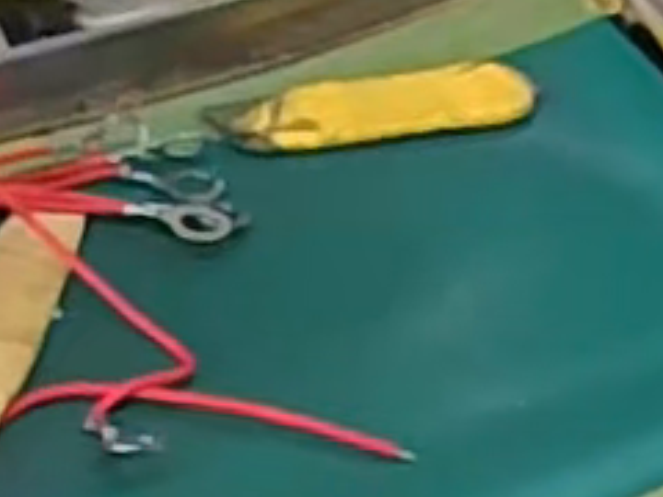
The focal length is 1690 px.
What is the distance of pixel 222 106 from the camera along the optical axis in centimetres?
47.5

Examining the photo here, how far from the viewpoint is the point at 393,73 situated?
1.612 feet

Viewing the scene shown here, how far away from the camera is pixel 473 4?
51.0 centimetres

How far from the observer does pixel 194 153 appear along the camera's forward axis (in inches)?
18.12

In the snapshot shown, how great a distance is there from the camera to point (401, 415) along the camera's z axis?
403 mm

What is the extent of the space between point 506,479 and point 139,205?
11.9cm

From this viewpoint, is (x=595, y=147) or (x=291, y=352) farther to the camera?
(x=595, y=147)

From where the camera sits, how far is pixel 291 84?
48.3 cm

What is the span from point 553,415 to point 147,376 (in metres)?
0.097

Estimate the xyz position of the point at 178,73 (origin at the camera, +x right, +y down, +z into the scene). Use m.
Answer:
(-0.043, -0.049, 0.474)

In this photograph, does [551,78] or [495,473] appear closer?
[495,473]

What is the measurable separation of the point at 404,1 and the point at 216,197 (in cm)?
9.8

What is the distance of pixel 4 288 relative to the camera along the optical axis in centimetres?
41.3

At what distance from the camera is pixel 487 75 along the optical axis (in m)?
0.493

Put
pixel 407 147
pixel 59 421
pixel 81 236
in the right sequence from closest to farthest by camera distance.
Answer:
pixel 59 421
pixel 81 236
pixel 407 147

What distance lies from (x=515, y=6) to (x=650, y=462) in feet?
0.547

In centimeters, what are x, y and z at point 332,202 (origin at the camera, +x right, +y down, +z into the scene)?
(0.0, -1.2, 45.4)

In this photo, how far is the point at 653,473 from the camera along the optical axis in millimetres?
399

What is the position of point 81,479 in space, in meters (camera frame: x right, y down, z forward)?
(-0.056, 0.051, 0.377)

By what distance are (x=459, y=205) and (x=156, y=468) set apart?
12.3 centimetres

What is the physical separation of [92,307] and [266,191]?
0.214ft

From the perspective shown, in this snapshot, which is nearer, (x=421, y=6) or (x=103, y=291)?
(x=103, y=291)

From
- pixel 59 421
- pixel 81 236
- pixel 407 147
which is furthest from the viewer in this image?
pixel 407 147
